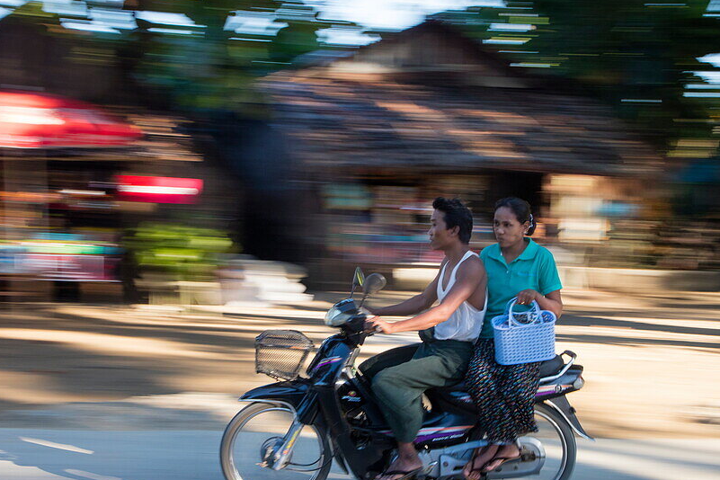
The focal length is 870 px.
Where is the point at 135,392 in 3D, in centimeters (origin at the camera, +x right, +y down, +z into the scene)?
(-200, 136, 767)

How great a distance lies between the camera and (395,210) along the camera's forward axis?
54.9ft

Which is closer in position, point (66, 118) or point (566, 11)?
point (566, 11)

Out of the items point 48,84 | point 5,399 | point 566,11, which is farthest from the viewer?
point 48,84

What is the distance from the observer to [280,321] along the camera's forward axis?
11.8 m

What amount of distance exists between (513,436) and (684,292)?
44.9 ft

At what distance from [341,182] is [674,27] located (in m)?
7.40

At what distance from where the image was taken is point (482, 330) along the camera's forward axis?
4.86 m

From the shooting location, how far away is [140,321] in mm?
11536

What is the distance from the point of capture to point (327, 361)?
4662 millimetres

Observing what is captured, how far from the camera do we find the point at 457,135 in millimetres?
16036

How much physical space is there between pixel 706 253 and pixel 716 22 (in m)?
10.1

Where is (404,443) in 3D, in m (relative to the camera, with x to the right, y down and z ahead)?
(0.24, 1.09, 4.62)

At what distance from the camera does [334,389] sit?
15.2ft

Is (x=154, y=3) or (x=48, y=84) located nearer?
(x=154, y=3)

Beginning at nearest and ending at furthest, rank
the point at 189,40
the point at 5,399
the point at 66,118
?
the point at 5,399 → the point at 189,40 → the point at 66,118

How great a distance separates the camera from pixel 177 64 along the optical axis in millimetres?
8663

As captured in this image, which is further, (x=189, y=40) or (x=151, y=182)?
(x=151, y=182)

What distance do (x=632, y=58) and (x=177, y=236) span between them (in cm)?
666

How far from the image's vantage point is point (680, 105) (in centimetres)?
1138

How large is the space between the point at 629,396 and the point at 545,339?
145 inches

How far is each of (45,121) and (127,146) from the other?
119cm

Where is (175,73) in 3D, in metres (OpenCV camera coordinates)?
(-1.86, -1.68, 8.79)
